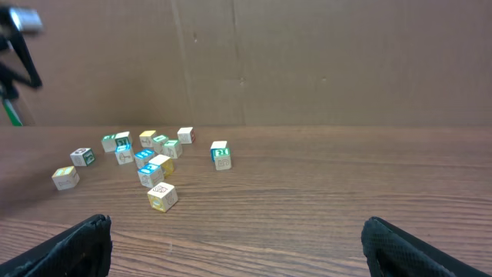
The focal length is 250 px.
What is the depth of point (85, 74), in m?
0.717
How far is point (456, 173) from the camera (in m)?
0.397
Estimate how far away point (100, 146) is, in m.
0.623
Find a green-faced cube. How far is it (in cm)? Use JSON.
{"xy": [82, 156], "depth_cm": 52.8}
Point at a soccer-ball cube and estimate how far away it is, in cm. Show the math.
Pixel: (163, 195)
Edge pixels: (152, 205), (174, 188)
Apparent span = sqrt((174 - 152)^2 + (205 - 188)^2) = 28 px
Actual span: about 4.3 cm
Depth = focal length * actual span / apparent span = 250 * 4.3 / 28 = 38.4 cm
